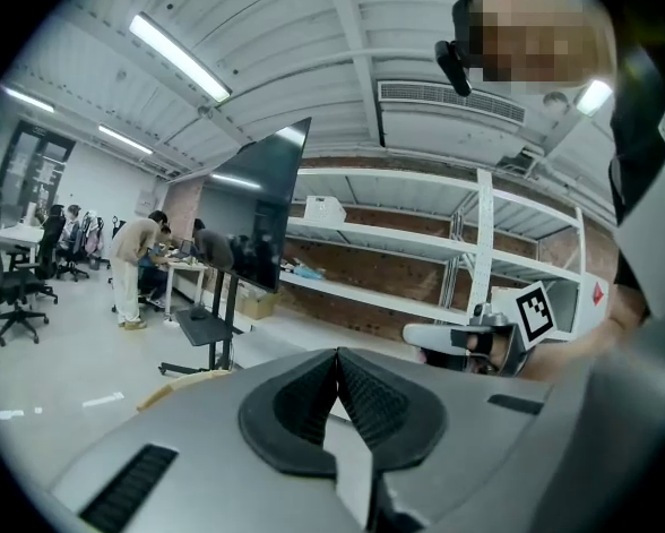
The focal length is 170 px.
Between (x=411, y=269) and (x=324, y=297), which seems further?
(x=324, y=297)

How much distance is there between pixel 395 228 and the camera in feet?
5.326

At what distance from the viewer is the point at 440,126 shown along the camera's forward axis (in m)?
1.099

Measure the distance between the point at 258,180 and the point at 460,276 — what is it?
1736 mm

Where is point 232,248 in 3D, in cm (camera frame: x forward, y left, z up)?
(75.2, 47.8, 8.8)

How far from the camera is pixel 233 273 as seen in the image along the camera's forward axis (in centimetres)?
73.2

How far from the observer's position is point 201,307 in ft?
3.138

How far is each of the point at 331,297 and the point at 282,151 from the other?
1396 mm

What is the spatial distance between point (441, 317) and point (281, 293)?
1.655 metres

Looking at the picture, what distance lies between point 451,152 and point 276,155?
1.760m

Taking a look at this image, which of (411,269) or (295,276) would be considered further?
(411,269)

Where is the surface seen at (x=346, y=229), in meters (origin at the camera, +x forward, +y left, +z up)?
(1.069, -0.089, 0.238)

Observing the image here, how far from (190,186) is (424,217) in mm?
4632

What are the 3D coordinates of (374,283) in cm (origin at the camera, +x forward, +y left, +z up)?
(162.4, -41.2, -16.5)

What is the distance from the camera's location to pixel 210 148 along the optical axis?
251.0 cm

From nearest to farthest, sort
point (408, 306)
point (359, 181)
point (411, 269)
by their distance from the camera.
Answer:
1. point (408, 306)
2. point (359, 181)
3. point (411, 269)

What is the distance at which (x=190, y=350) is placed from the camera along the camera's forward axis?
134.6 centimetres

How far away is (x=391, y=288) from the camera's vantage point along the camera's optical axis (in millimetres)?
1570

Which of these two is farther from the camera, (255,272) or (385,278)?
(385,278)

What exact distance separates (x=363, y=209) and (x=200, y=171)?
3539 millimetres

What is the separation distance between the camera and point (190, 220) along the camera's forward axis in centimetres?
283.0

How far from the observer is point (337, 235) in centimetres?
144.9

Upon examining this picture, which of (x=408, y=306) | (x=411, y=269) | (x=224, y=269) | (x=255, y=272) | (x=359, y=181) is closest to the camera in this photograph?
(x=255, y=272)
